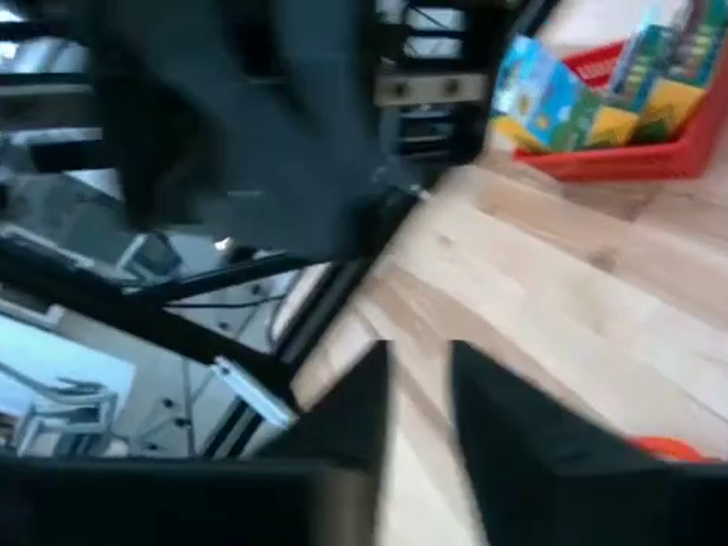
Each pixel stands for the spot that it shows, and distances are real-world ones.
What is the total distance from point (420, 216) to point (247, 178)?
53.2cm

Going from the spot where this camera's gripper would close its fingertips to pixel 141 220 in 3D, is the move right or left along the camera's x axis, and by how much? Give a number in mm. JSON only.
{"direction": "left", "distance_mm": 68}

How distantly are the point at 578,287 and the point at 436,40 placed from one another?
0.943 feet

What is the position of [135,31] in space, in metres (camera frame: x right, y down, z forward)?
(-0.047, -0.050, 0.102)

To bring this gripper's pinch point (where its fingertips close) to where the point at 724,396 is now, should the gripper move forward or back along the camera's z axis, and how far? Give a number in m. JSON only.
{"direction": "forward", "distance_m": 0.172}

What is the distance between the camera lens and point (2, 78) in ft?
0.372

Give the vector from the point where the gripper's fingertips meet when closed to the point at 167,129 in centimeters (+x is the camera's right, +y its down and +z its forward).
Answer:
(-5.9, -5.3, 0.7)

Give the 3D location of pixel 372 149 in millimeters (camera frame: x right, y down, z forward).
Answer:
(2, -23, 91)

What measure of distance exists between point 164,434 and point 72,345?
984 millimetres

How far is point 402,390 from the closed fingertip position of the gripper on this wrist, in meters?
0.399

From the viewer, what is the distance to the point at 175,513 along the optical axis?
36 millimetres

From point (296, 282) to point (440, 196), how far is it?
0.285m

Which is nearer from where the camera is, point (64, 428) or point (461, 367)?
point (461, 367)

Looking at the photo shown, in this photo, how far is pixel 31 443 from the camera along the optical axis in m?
2.930

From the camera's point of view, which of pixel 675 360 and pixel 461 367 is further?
pixel 675 360

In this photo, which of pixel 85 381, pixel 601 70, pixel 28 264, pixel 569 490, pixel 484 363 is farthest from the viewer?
pixel 85 381

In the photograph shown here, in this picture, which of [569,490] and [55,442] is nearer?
[569,490]

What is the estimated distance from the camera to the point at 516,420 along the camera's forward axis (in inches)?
2.69

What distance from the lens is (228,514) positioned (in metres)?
0.036

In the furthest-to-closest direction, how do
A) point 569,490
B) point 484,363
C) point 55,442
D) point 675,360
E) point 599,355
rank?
point 55,442 → point 599,355 → point 675,360 → point 484,363 → point 569,490

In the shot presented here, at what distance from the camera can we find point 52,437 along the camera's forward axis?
2.987 metres

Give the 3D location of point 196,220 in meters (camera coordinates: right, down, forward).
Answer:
(-0.039, -0.012, 0.117)

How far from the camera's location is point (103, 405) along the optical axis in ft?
10.466

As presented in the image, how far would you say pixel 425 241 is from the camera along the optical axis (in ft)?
1.916

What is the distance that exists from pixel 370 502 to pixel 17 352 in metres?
4.103

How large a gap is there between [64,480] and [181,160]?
97 mm

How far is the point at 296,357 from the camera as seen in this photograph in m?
0.668
